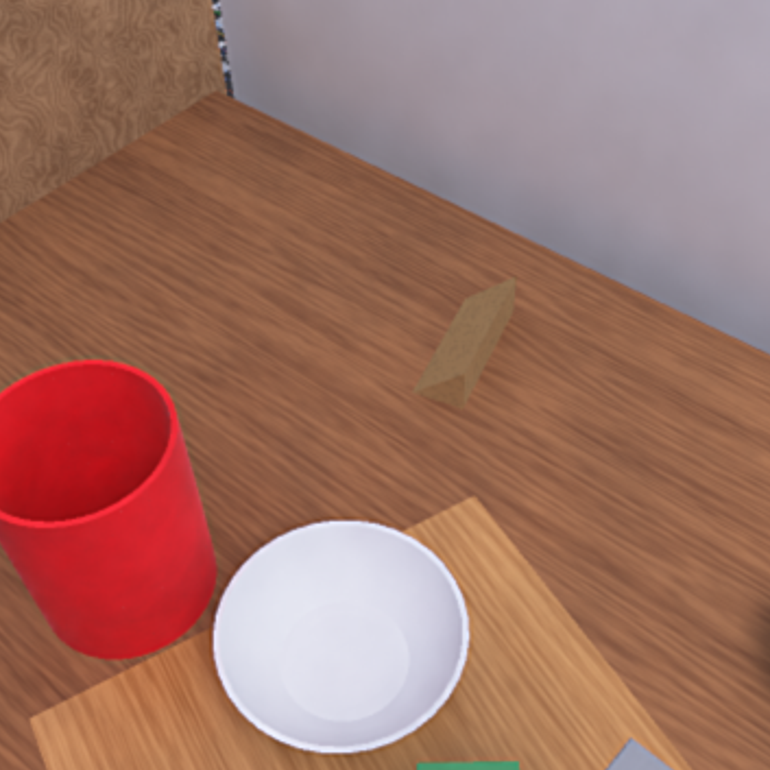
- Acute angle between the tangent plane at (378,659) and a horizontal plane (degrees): 0 deg
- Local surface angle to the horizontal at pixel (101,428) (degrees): 90 deg
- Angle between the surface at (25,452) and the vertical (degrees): 0 deg
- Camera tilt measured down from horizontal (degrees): 48 deg
